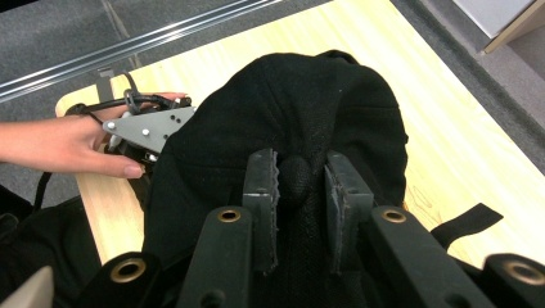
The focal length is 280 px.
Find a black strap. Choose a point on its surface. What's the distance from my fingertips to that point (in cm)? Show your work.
Where the fingertips would meet: pixel (294, 170), depth ~ 11.2 cm
Black strap: pixel (467, 222), depth ~ 37.9 cm
Ahead = object depth - fingertip depth = 37.9 - 11.2 = 26.7 cm
Right of the fingertips ~ 25.8 cm
Down from the fingertips ~ 8.8 cm
Total distance = sqrt(ahead**2 + right**2 + down**2) = sqrt(26.7**2 + 25.8**2 + 8.8**2) = 38.2 cm
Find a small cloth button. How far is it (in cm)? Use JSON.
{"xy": [293, 180], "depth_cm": 9.2}
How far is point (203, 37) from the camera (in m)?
1.24
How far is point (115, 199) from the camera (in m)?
0.36
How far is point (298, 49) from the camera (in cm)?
47.3
